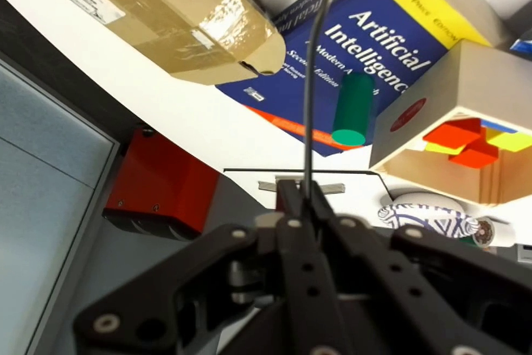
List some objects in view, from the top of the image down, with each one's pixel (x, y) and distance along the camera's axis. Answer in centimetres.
- green cylinder: [351, 123], 34.6 cm
- red block: [454, 134], 30.4 cm
- red block: [478, 154], 37.0 cm
- white patterned pouch: [450, 223], 64.0 cm
- white spool: [491, 233], 63.8 cm

